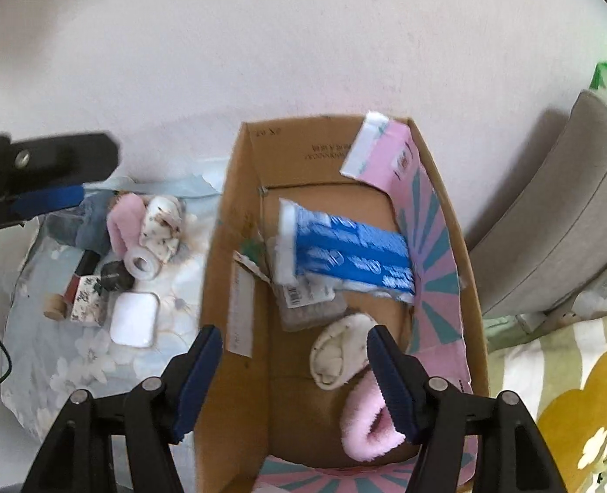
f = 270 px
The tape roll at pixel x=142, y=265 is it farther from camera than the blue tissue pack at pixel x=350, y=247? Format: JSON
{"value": true}
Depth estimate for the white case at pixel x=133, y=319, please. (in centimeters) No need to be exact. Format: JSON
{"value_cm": 24}
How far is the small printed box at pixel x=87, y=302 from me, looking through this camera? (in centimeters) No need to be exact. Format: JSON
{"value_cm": 23}
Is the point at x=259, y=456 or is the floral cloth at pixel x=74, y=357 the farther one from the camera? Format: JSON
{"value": "floral cloth at pixel x=74, y=357"}
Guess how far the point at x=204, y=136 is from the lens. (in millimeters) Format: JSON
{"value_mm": 281}
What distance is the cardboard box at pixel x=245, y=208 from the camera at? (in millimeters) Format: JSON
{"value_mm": 222}
